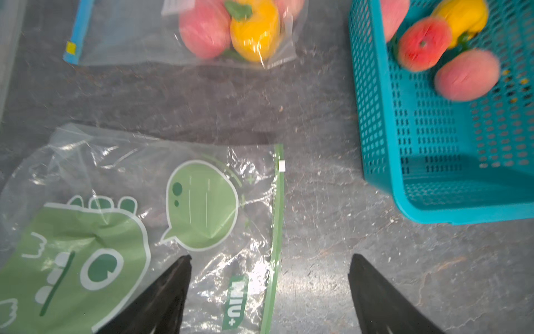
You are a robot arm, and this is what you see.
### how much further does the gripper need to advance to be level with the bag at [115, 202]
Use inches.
5.5 in forward.

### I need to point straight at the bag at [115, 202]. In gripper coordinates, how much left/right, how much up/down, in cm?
Move 20.9 cm left and 7.3 cm down.

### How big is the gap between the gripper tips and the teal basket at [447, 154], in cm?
About 38.1 cm straight-line.

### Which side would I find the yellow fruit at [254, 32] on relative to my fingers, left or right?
My answer: left.

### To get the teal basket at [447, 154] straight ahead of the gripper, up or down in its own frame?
Move down.

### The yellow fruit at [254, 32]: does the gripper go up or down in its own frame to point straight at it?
You'd move up.

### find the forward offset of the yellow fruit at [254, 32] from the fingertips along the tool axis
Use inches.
Around 8.6 in to go.

